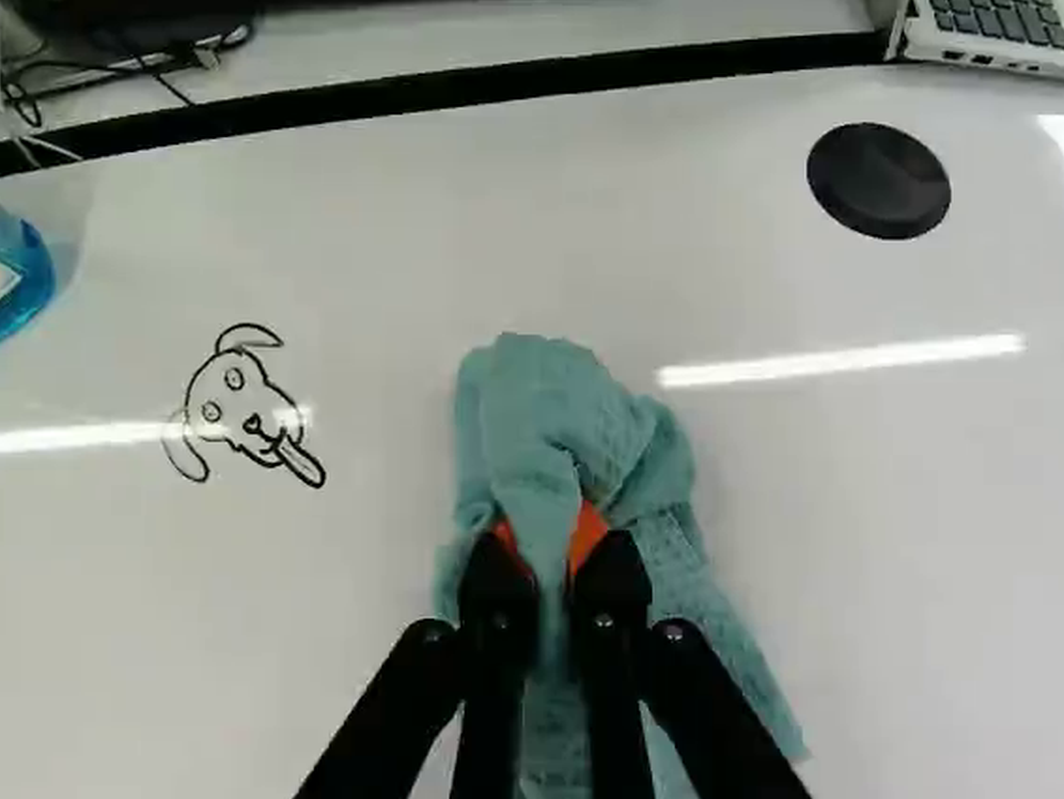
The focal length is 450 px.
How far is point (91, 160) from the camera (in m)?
0.290
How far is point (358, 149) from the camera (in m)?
0.287
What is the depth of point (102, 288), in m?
0.266
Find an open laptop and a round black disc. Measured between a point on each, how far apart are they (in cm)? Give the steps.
Open laptop: pixel (1001, 17), depth ≈ 29.2 cm
Round black disc: pixel (882, 183), depth ≈ 28.0 cm
Offset in the image plane ≈ 16.9 cm
Depth offset = 29.2 - 28.0 = 1.2 cm
Straight-line distance = √(offset in the image plane² + depth offset²) = √(16.9² + 1.2²) = 16.9 cm
